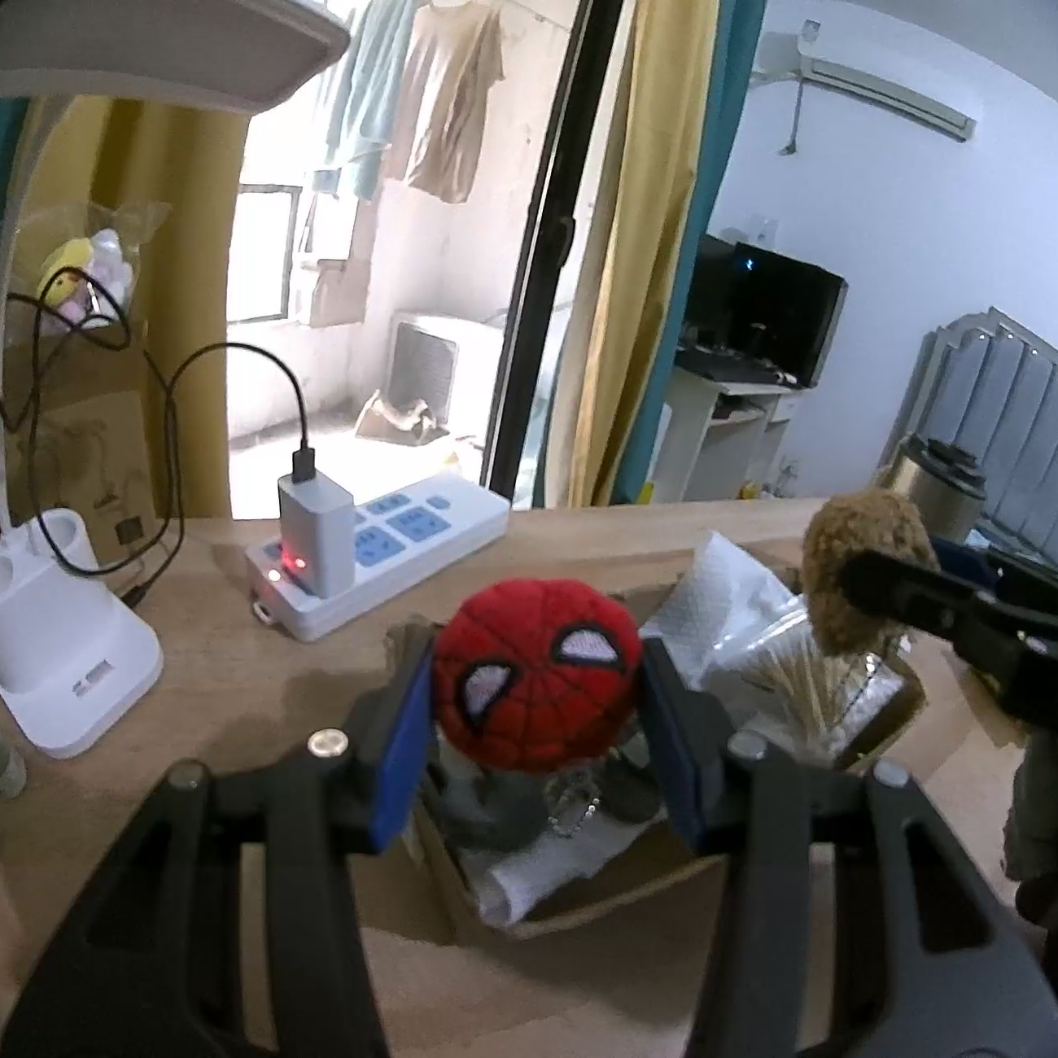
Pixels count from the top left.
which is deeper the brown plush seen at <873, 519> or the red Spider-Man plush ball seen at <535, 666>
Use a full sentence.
Measured from the camera, the farther of the brown plush seen at <873, 519> and the red Spider-Man plush ball seen at <535, 666> is the brown plush.
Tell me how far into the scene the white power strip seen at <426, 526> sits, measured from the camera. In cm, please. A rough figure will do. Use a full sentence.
The white power strip seen at <426, 526> is at a depth of 33 cm.
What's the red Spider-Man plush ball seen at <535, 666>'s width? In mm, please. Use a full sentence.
The true width of the red Spider-Man plush ball seen at <535, 666> is 44 mm.
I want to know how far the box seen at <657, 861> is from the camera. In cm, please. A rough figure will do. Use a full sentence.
From where the picture was taken, the box seen at <657, 861> is about 18 cm away.
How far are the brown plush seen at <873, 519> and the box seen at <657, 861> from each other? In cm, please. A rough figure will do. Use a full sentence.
The distance from the brown plush seen at <873, 519> to the box seen at <657, 861> is 17 cm.
